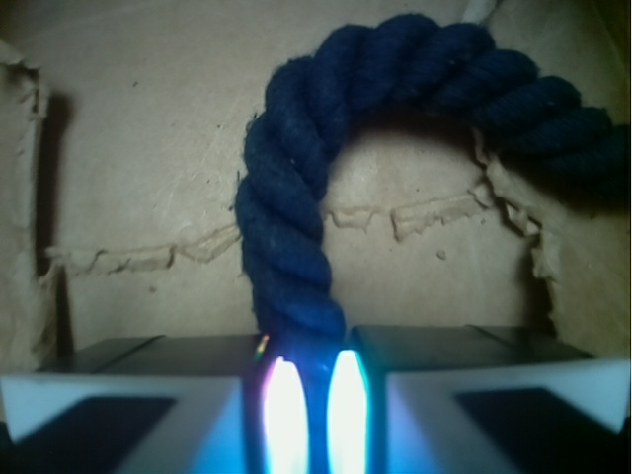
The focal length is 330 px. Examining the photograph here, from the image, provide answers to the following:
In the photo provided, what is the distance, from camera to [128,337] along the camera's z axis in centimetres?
6.8

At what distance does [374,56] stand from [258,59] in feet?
0.10

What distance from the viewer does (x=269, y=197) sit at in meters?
0.06

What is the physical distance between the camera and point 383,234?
74 mm

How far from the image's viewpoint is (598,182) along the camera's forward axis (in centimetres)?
6.8

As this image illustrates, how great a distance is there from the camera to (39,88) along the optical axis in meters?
0.06

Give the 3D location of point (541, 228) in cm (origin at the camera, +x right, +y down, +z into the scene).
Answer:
(5.6, -0.3, 7.3)

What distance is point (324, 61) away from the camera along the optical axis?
61mm

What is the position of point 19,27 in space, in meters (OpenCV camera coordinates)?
(-0.071, -0.054, 0.071)

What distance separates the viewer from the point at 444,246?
0.244 ft

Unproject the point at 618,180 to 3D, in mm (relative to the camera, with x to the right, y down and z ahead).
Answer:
(73, -14, 67)

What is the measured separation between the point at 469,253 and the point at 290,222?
43mm

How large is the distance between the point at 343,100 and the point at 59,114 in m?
0.07

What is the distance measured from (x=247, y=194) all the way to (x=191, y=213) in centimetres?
1.7

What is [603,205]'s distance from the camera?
7.6 centimetres

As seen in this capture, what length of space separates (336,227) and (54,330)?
0.210 ft

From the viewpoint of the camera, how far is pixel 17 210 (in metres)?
0.07
